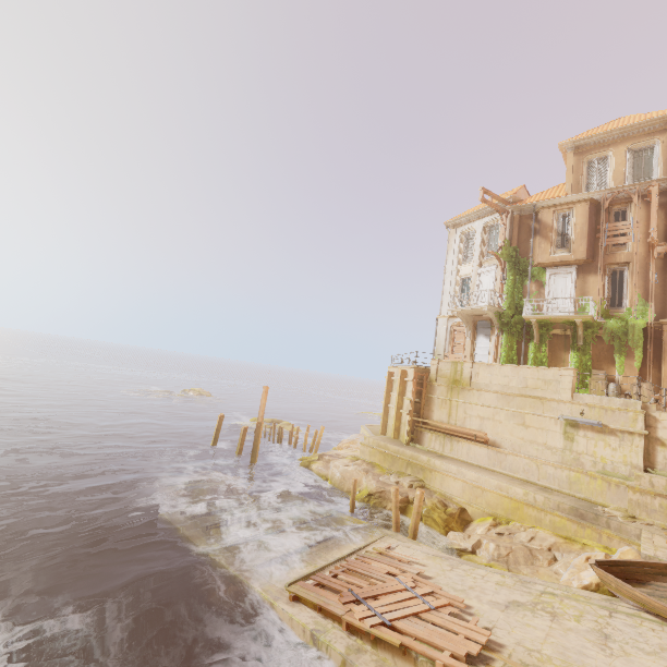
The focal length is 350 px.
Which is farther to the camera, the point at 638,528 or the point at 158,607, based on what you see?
the point at 638,528

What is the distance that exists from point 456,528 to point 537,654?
8691 millimetres

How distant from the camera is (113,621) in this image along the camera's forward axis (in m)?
9.95

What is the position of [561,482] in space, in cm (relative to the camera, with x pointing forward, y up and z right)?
(1591, -678, 1042)

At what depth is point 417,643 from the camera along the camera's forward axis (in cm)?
794

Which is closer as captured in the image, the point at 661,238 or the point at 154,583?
the point at 154,583

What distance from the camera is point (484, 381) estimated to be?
1992cm

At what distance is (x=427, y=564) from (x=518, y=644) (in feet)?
14.8

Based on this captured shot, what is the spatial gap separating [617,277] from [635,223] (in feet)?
10.3

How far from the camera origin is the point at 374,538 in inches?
577

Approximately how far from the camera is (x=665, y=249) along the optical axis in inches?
737

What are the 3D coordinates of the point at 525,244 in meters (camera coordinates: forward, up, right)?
(24.32, 6.25, 13.55)

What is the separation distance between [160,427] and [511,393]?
31.5m

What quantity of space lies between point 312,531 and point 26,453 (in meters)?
19.7

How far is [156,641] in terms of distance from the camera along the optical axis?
9355 millimetres

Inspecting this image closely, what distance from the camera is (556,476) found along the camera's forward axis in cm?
1612

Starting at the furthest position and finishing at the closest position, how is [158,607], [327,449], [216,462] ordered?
[327,449] → [216,462] → [158,607]

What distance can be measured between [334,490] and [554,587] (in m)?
12.3

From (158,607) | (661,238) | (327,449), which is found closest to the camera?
(158,607)

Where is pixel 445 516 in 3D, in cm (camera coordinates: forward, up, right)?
(1662, -865, 530)

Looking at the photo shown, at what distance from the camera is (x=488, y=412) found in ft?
63.3

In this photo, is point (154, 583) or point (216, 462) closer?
point (154, 583)

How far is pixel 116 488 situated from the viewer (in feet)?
61.9
